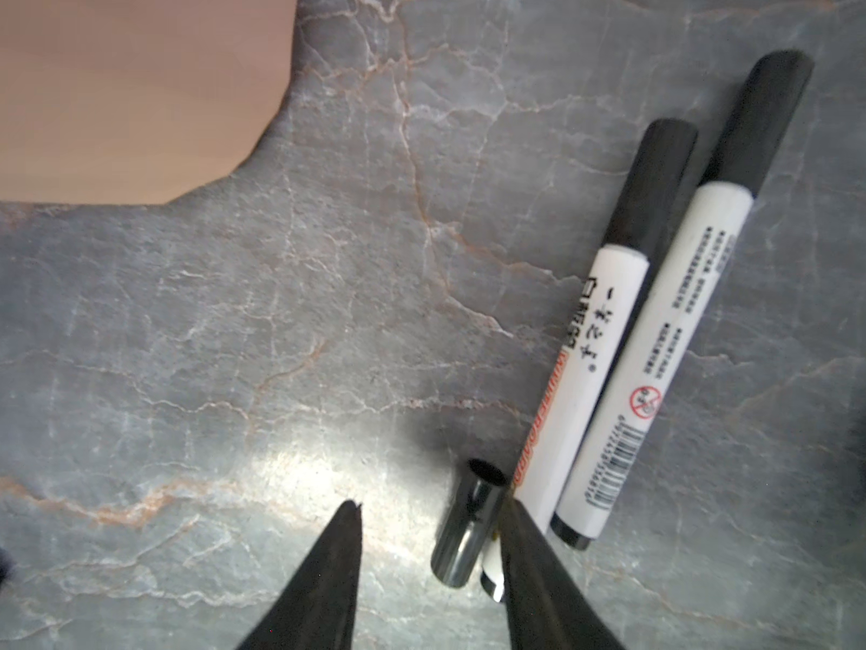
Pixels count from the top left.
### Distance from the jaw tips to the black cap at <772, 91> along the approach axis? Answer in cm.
Approximately 4.6 centimeters.

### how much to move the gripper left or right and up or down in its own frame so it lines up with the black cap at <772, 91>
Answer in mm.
The in-plane displacement from the gripper axis to the black cap at <772, 91> amounts to 91 millimeters to the right and 93 millimeters up.

